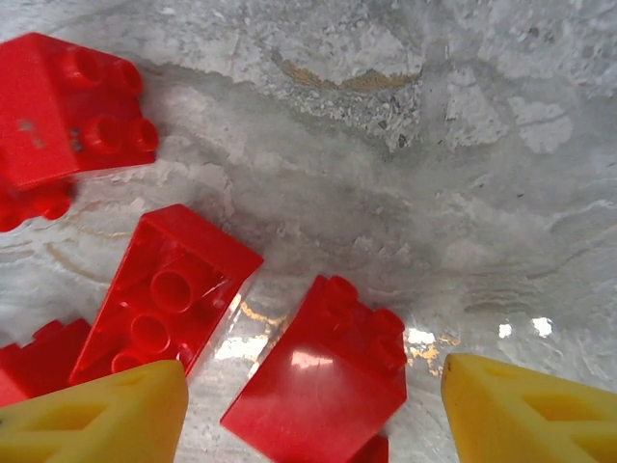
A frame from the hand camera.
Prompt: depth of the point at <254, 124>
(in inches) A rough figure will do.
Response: 4

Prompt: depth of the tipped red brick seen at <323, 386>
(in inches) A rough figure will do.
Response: 3

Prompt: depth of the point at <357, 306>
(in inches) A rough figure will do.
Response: 4

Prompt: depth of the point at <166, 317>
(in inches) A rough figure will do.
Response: 4

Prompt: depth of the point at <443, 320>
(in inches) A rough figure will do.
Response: 4

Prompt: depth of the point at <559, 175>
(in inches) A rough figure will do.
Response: 4

